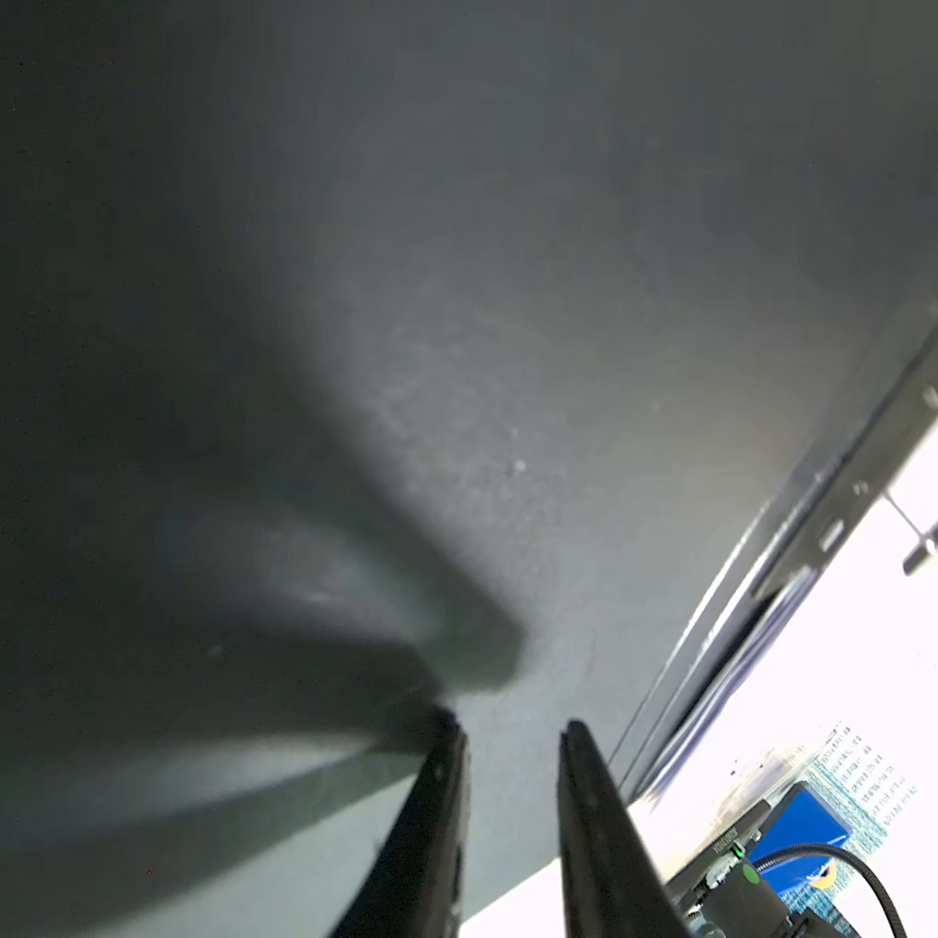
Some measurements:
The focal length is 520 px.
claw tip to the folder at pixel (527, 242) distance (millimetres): 84
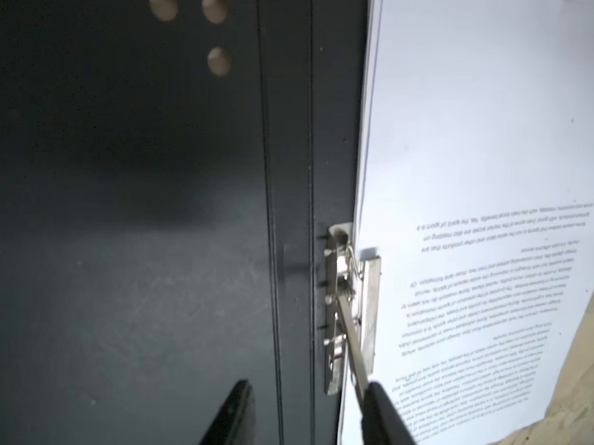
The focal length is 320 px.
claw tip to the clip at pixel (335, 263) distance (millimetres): 68
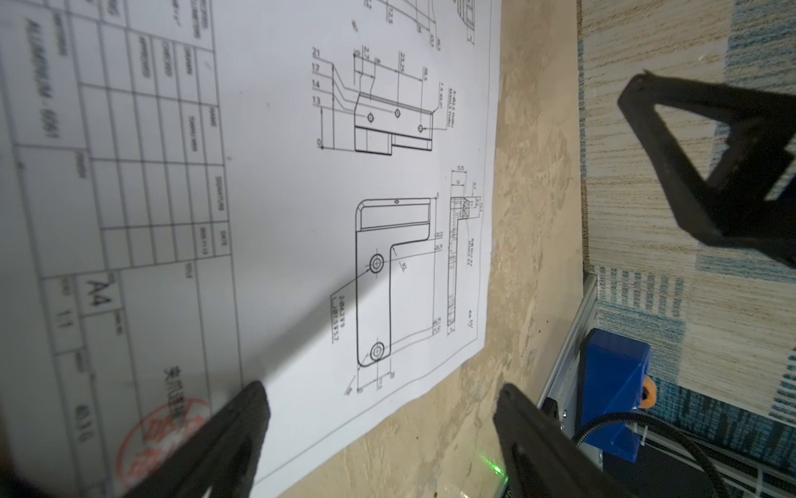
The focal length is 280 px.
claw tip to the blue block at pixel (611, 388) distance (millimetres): 444
